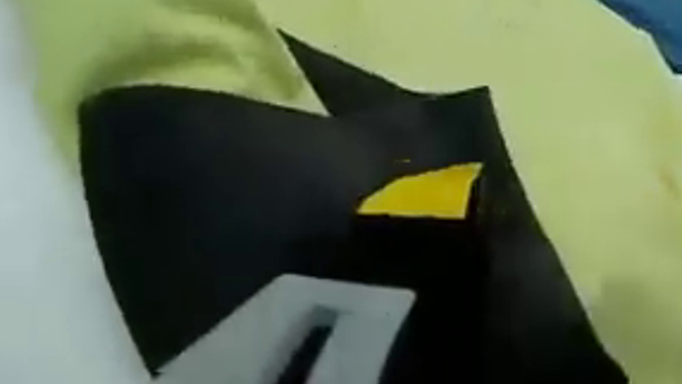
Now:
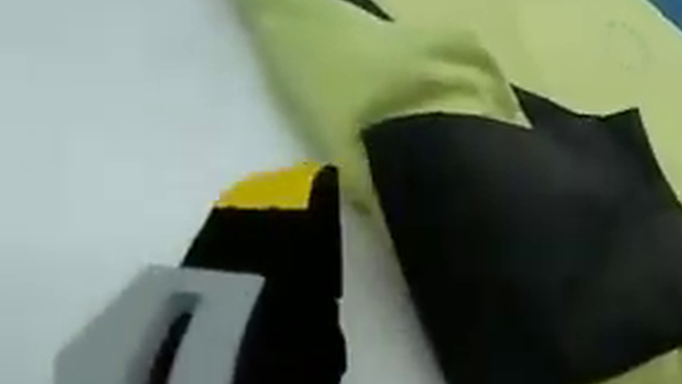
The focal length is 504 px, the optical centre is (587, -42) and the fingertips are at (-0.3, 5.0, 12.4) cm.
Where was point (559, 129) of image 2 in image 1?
[368, 114]
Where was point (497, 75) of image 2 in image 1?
[265, 33]
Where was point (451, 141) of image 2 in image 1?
[180, 127]
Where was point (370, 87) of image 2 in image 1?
[93, 46]
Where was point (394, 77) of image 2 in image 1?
[118, 34]
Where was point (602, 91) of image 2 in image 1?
[461, 59]
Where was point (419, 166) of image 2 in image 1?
[132, 162]
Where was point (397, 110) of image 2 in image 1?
[116, 80]
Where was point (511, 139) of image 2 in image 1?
[281, 127]
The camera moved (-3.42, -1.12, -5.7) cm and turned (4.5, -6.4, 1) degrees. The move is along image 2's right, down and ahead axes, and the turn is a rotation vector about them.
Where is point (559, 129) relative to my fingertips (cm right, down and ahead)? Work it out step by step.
Same point in image 1: (368, 114)
Lens distortion: too large to triangulate
Depth: about 17.9 cm
Right of the camera: about -1.0 cm
Down from the camera: about 6.3 cm
Offset = (right, down, depth) - fingertips = (-1.0, 6.3, 17.9) - (-0.3, 5.0, 12.4) = (-0.7, 1.3, 5.5) cm
Between the fingers? no
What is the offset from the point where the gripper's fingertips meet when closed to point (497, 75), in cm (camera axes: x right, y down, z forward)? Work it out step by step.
Same point in image 1: (265, 33)
Lens distortion: too large to triangulate
Depth: about 16.4 cm
Right of the camera = (x - centre x) * depth / focal length = (497 - 587) * 16.4 / 504 = -2.9 cm
Down from the camera = (y - centre y) * depth / focal length = (75 - (-42)) * 16.4 / 504 = 3.8 cm
Offset = (right, down, depth) - fingertips = (-2.9, 3.8, 16.4) - (-0.3, 5.0, 12.4) = (-2.6, -1.2, 4.0) cm
Between the fingers? no
